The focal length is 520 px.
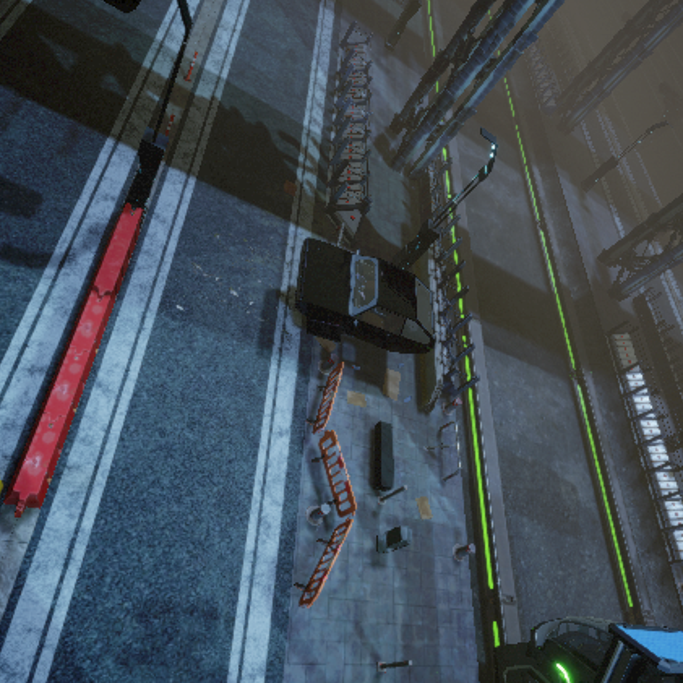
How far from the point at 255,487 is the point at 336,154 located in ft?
40.0

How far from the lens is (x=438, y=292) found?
56.8ft

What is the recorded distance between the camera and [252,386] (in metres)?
12.8

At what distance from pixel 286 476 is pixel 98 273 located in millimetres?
5770

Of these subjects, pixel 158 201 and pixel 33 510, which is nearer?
pixel 33 510

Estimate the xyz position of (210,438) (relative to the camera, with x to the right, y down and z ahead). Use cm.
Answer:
(-277, 217, 1162)

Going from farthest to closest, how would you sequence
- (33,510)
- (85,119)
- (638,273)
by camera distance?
(638,273) > (85,119) > (33,510)

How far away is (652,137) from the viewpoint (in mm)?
43495

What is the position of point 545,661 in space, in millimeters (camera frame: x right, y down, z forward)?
(4401, 6889, 10222)

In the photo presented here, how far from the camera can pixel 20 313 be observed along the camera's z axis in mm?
11177

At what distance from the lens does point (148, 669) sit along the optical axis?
8.92m

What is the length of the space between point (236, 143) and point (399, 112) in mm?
9970

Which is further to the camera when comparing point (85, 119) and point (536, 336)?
point (536, 336)

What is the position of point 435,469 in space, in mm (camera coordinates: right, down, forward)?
(2713, 3662, 14241)

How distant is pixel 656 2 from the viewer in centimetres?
3051

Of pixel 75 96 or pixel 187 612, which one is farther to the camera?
pixel 75 96

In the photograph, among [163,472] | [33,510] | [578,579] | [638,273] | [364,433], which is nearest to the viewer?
[33,510]

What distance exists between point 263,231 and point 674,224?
2037 cm

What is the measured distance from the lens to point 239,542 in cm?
1072

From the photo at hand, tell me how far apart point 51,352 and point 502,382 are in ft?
48.5

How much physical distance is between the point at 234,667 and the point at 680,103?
1981 inches

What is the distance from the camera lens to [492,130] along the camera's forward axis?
104ft

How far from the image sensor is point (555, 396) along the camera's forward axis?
2099cm
